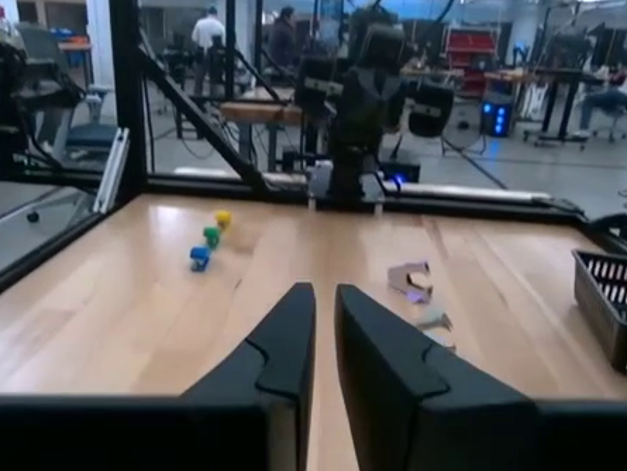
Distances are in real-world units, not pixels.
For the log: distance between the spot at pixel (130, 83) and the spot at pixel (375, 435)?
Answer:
29.4 inches
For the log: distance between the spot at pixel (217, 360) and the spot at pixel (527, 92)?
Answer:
191.2 inches
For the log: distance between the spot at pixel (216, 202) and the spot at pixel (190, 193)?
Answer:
2.2 inches
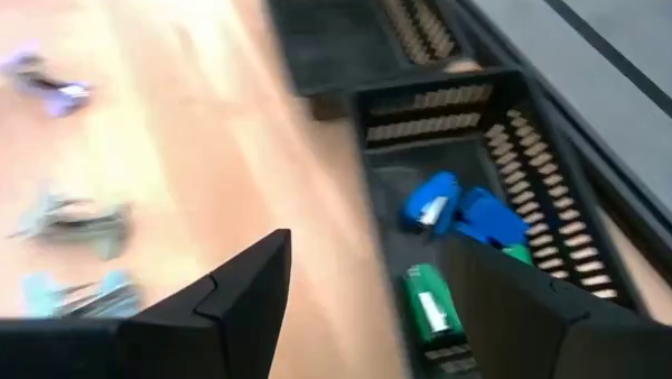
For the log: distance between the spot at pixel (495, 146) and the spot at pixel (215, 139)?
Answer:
7.4 inches
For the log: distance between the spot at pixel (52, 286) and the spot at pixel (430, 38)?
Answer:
11.0 inches
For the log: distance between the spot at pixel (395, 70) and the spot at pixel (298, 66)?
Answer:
2.9 inches
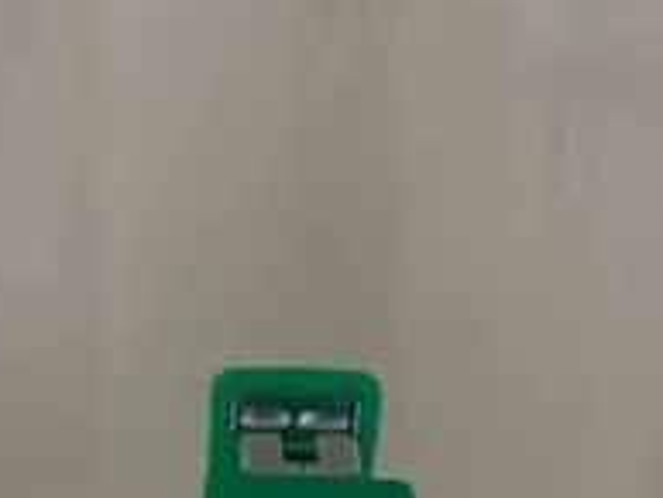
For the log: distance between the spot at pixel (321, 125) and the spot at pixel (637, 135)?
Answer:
2.0 inches
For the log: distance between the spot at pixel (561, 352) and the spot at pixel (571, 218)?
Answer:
0.9 inches
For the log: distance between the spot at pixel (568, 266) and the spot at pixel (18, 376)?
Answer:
3.6 inches
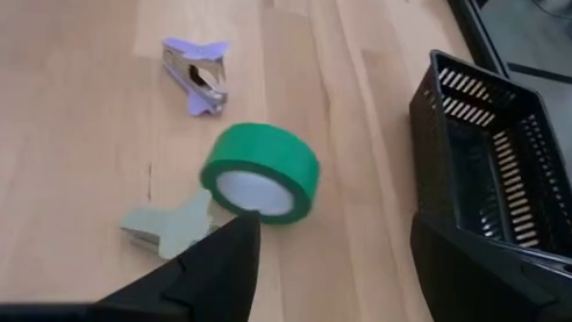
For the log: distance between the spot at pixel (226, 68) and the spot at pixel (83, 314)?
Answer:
10.2 inches
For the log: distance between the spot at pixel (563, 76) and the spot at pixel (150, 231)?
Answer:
113.1 inches
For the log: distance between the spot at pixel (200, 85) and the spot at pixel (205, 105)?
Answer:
0.5 inches
